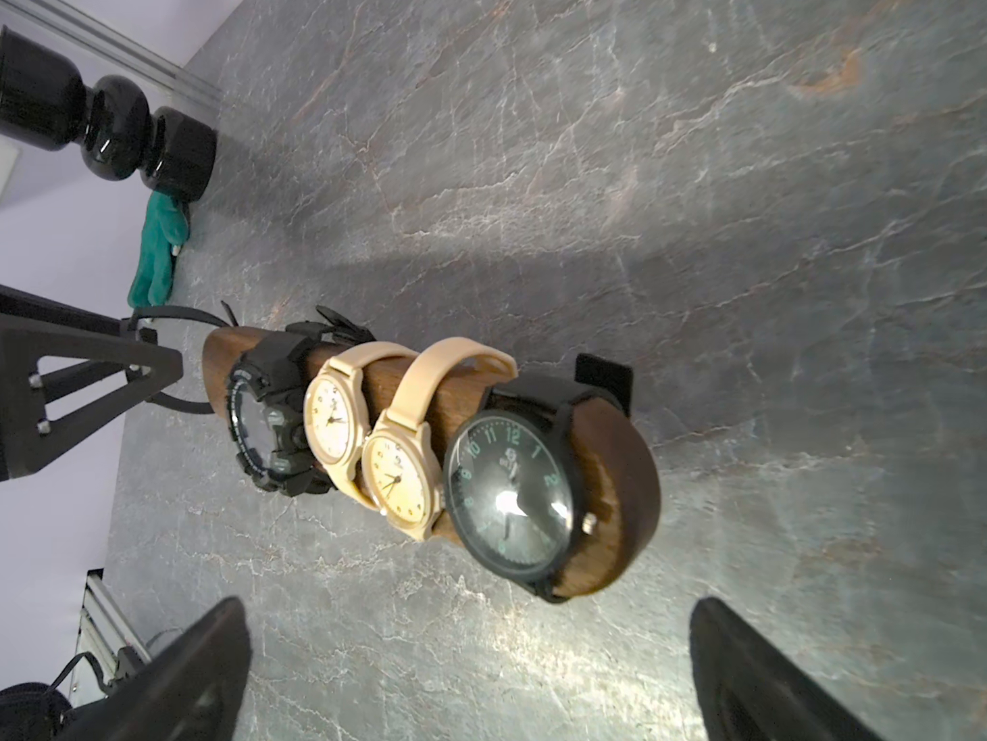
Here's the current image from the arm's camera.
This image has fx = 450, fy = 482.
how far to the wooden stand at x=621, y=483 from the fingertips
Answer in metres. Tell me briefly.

About 0.045 m.

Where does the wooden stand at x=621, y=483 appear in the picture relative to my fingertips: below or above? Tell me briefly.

In the picture, the wooden stand at x=621, y=483 is above the fingertips.

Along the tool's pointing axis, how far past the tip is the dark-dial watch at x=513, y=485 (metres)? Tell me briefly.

0.027 m in the pointing direction.

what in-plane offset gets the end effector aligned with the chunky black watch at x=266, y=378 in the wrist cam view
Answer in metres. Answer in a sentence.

The move is 0.078 m left and 0.006 m up.

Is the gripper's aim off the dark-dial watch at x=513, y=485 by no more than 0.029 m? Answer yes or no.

yes

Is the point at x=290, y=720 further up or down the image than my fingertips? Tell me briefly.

In the image, the point at x=290, y=720 appears further down.

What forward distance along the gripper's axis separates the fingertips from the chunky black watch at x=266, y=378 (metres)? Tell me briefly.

About 0.092 m along the axis.

